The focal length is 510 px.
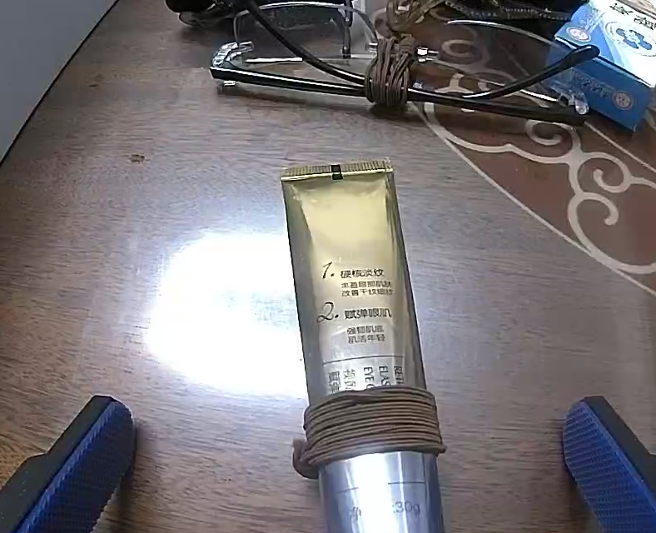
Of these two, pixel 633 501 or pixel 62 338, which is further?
pixel 62 338

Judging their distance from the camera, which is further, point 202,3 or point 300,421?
point 202,3

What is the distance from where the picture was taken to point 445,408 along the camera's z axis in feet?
0.380

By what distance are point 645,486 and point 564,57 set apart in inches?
5.49

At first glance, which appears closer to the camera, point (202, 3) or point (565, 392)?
point (565, 392)

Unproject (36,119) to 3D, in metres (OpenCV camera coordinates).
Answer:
(-0.119, -0.059, 0.178)

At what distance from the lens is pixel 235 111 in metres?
0.172

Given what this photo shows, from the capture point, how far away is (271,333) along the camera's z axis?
0.419 ft

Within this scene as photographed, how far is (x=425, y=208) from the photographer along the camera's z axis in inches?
5.75

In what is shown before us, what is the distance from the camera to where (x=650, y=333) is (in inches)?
4.80

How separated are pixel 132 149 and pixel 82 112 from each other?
37 mm

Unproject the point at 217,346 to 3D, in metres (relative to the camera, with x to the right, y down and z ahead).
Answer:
(-0.028, 0.020, 0.126)

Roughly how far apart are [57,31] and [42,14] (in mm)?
13

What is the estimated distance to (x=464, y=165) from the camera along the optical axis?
0.154 m

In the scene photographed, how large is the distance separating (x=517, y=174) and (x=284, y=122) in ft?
0.258

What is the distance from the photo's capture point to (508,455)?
109 mm

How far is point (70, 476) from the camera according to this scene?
7.9cm

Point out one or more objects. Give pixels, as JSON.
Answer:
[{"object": "brown cord", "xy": [390, 79]}, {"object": "gold tube", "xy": [359, 329]}, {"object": "brown elastic band", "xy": [371, 420]}]
